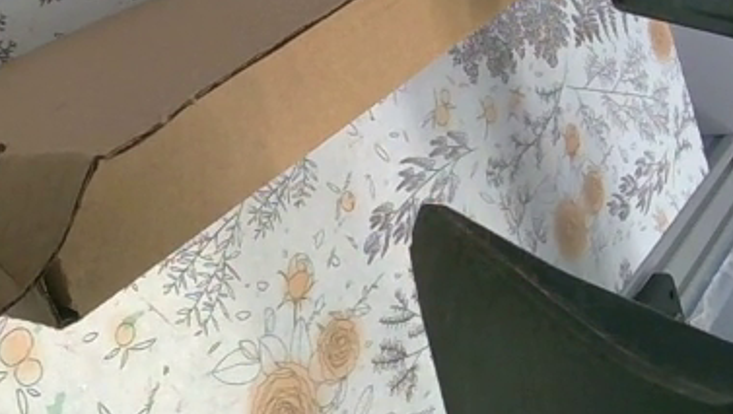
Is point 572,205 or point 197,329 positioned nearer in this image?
point 197,329

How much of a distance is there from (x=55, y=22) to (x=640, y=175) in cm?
47.2

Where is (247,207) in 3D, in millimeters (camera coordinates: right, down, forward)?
(-49, 0, 341)

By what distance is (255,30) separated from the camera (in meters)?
0.18

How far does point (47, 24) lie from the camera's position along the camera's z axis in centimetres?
26.9

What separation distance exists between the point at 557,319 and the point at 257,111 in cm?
7.2

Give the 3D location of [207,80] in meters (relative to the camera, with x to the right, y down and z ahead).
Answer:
(-0.029, -0.023, 0.148)

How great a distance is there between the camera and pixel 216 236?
0.33 metres

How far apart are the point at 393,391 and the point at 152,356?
142 millimetres

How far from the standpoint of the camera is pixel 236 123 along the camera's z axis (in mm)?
149

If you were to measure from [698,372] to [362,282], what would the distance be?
314mm

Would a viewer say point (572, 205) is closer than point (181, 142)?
No

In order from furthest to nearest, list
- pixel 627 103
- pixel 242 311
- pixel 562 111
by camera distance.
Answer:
pixel 627 103 → pixel 562 111 → pixel 242 311

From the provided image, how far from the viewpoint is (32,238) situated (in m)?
0.13

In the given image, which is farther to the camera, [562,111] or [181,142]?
[562,111]

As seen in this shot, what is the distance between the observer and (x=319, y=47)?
0.17m

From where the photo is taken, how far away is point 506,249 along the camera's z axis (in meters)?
0.12

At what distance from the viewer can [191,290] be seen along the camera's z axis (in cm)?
31.7

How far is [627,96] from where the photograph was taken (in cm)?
63.0

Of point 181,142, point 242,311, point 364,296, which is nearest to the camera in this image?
point 181,142

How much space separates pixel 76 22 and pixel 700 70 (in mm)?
633

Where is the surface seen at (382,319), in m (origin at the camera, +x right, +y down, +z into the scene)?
(0.005, 0.052, 0.405)

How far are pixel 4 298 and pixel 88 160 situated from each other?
28 millimetres
